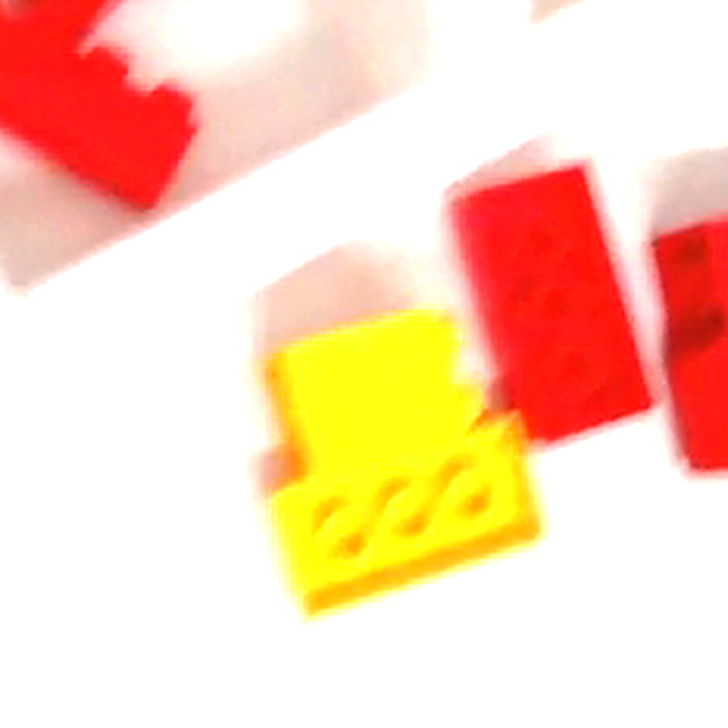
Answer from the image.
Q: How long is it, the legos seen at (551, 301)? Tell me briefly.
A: I make the legos seen at (551, 301) about 0.063m.
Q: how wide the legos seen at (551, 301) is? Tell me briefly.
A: 0.037m or so.
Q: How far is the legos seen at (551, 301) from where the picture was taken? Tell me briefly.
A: Depth: 0.299m.
